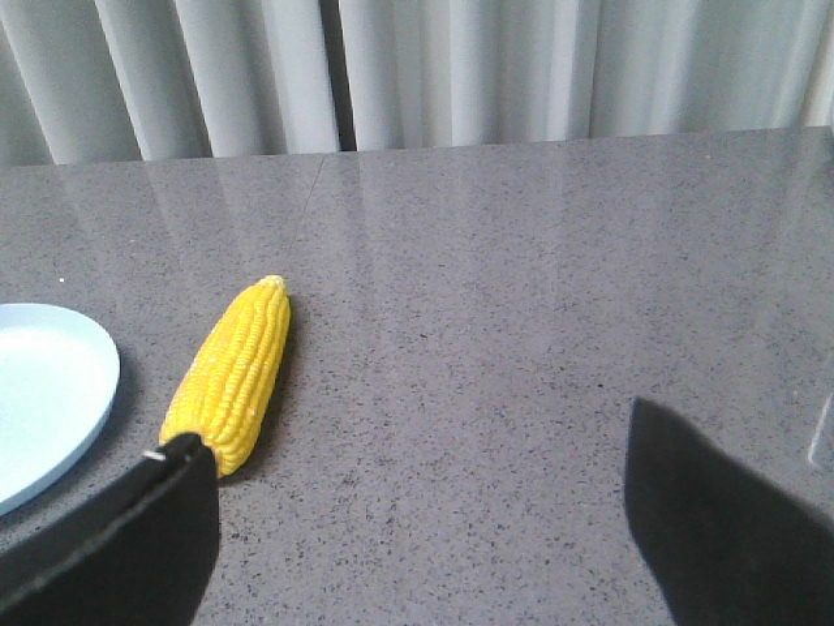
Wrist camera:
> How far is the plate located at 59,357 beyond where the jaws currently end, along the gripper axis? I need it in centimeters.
30.9 cm
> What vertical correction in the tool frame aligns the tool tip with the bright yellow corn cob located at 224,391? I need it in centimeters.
Down by 10.4 cm
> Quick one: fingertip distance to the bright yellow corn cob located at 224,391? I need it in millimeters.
265 mm
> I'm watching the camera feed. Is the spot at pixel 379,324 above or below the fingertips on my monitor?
Above
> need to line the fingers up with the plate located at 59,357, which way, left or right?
Left
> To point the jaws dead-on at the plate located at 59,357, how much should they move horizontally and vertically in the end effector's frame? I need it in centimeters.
Left by 25.2 cm, down by 12.7 cm
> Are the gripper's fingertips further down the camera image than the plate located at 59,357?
Yes
